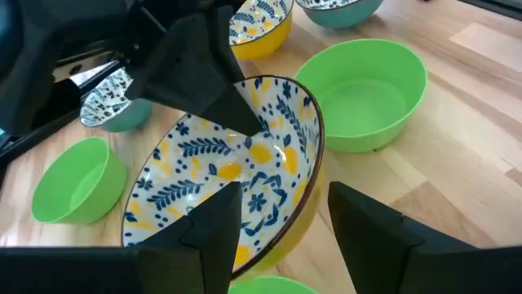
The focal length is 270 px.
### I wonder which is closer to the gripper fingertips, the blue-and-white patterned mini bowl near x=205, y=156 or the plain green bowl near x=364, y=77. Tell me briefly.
Closest is the blue-and-white patterned mini bowl.

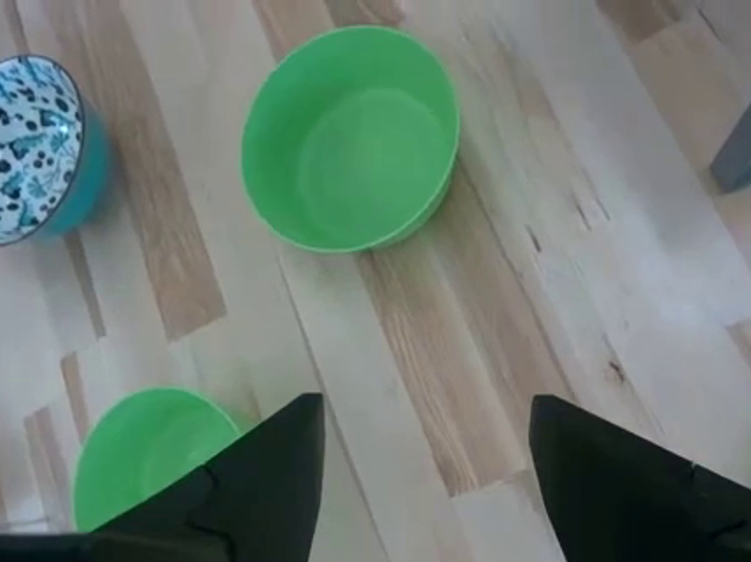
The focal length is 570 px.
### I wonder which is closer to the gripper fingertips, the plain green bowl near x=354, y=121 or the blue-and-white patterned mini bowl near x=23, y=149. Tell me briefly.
Closest is the plain green bowl.

